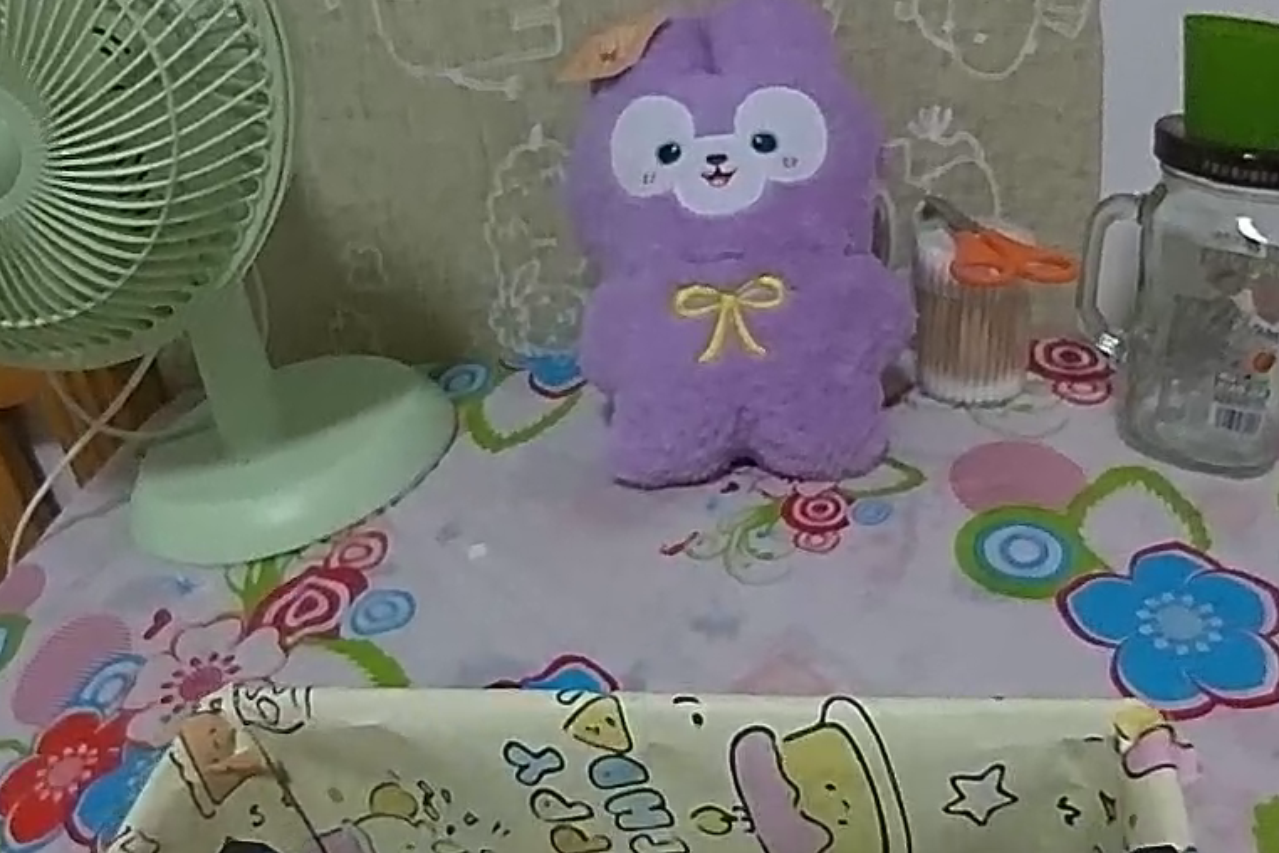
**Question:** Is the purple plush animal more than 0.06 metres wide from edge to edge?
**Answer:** Yes.

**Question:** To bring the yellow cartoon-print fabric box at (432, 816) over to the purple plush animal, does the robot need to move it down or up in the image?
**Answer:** Up.

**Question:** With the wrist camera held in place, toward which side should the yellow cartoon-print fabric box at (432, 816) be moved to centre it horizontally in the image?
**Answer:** Right.

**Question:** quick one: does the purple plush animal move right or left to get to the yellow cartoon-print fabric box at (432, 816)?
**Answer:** Left.

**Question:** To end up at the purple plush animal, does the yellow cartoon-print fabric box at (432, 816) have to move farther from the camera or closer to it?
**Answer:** Farther.

